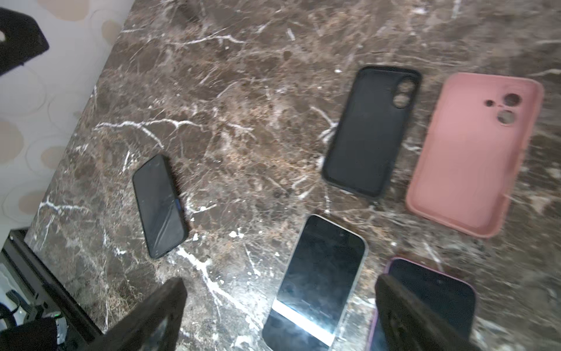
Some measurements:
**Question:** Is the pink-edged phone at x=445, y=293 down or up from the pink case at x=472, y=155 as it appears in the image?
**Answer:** down

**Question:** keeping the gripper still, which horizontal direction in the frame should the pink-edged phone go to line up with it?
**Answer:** left

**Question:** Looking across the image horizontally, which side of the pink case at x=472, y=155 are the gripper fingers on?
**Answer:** left

